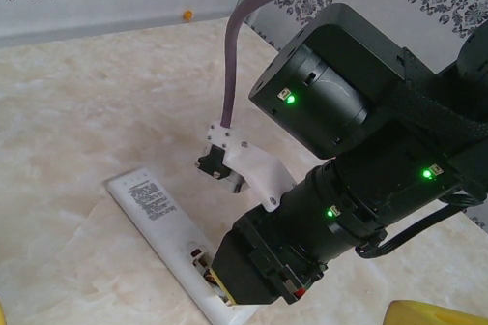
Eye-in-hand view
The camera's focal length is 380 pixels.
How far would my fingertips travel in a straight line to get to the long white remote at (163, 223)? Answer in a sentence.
The long white remote at (163, 223) is located 273 millimeters from the end effector's fingertips.
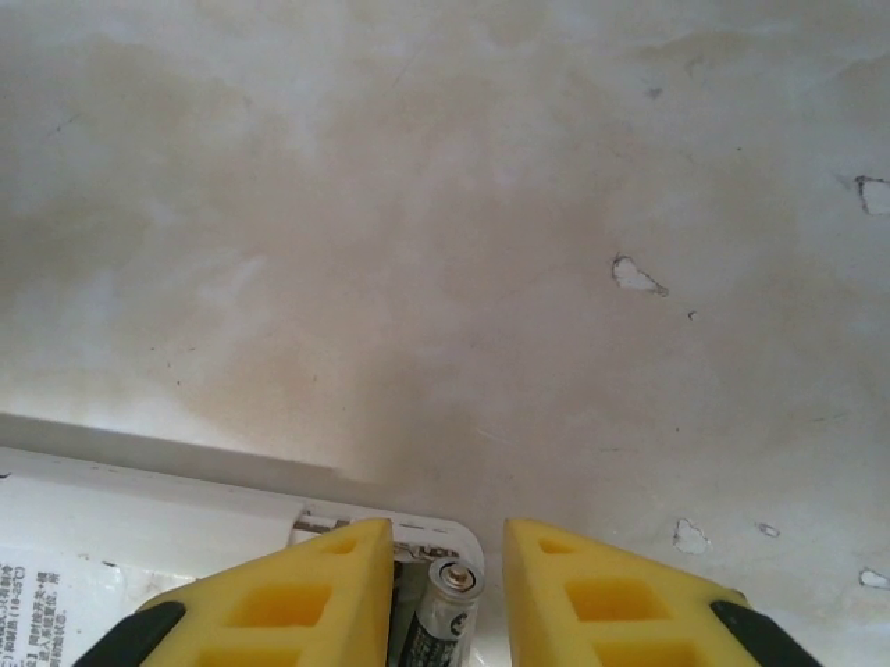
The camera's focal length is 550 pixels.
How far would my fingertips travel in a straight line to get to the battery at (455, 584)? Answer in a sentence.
The battery at (455, 584) is located 6 millimeters from the end effector's fingertips.
